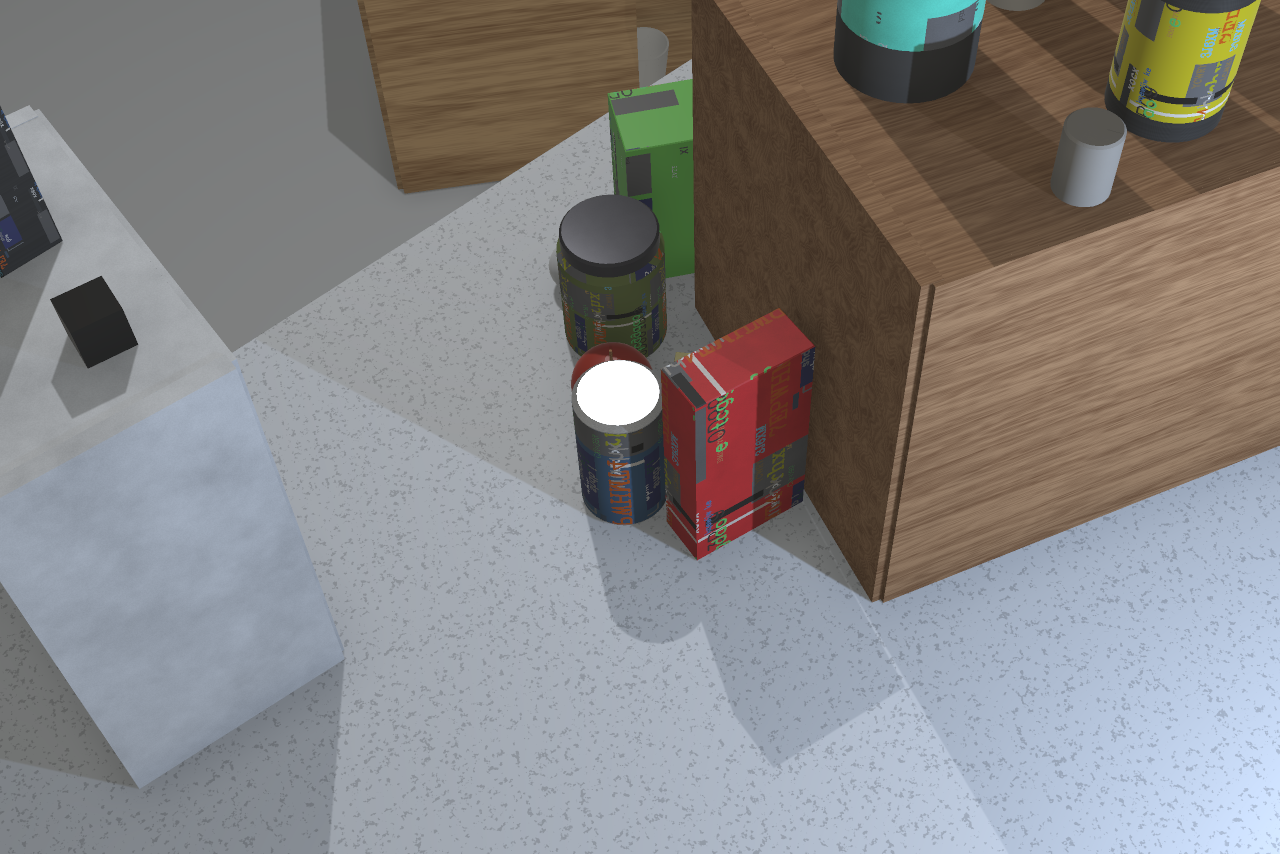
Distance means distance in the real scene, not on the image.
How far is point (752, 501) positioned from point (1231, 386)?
0.34 m

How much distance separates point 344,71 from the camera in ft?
8.82

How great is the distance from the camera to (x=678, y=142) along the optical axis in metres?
1.23

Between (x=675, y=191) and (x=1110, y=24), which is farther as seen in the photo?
(x=675, y=191)

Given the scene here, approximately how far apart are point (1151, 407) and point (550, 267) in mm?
497

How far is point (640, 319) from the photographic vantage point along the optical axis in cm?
124.4

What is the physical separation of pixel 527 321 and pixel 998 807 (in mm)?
544

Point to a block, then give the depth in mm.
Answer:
[94,321], 859 mm

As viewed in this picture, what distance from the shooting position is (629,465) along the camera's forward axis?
1.13 metres

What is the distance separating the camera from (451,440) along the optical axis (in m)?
1.25

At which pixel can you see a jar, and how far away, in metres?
[612,274], 1.199 metres

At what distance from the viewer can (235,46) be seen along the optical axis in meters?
2.74

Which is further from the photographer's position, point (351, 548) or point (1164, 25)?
point (351, 548)

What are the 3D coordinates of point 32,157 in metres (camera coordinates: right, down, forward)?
(-0.375, -0.166, 0.984)

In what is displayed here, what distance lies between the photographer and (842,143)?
950 mm

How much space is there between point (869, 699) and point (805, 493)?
0.581 ft

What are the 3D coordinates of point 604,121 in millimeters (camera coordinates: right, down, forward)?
(-33, -281, 1464)

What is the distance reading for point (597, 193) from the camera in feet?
4.62

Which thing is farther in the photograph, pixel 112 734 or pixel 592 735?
pixel 592 735
